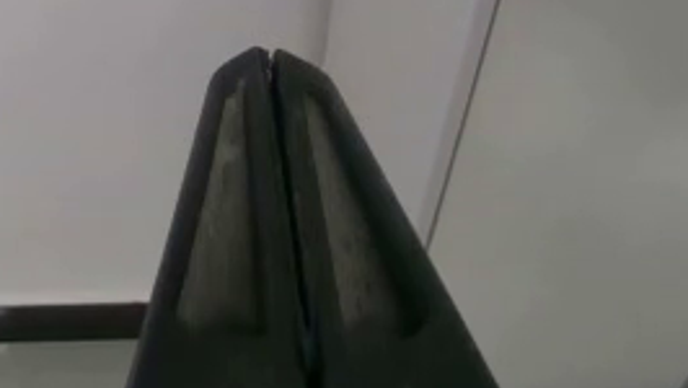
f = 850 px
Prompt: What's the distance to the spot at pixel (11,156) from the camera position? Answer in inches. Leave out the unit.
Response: 28.7

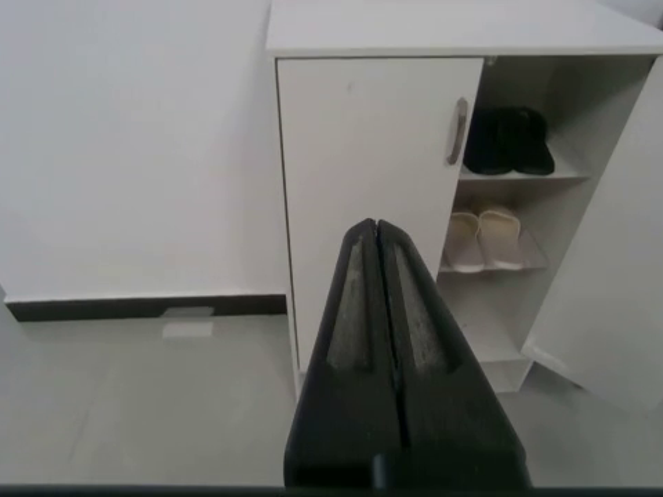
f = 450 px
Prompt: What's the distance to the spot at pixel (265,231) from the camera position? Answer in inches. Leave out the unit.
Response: 38.0

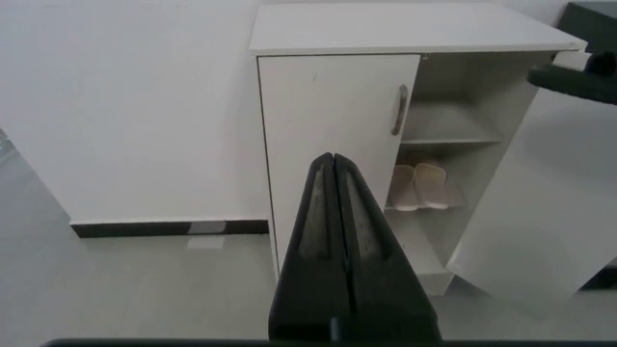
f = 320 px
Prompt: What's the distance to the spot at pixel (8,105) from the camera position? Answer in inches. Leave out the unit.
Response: 30.1

